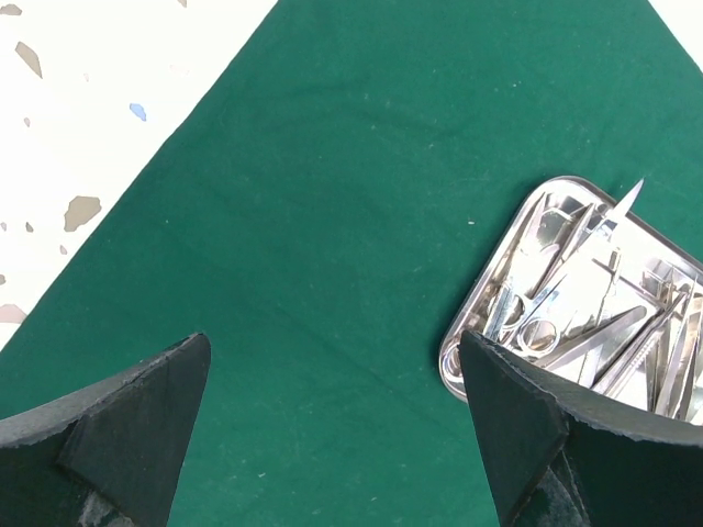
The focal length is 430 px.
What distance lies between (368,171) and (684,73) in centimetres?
22.6

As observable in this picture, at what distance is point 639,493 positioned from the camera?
0.189 ft

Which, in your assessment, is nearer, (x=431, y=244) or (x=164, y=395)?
(x=164, y=395)

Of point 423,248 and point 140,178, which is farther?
point 423,248

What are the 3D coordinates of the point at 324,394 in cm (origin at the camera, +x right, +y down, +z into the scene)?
(-2.2, 8.2, 27.6)

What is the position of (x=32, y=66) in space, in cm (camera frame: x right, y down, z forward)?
(-16.4, -10.1, 21.3)

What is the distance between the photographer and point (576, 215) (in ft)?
0.94

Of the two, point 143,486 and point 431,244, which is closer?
point 143,486

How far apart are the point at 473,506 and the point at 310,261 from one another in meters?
0.22

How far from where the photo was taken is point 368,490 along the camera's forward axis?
0.30m

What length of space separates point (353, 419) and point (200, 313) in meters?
0.12

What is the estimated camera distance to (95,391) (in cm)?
9.3

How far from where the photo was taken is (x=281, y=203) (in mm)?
249

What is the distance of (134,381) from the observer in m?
0.10

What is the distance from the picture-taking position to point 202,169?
0.778 ft

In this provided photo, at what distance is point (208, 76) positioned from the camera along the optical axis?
0.750 ft

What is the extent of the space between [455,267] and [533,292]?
0.06 metres
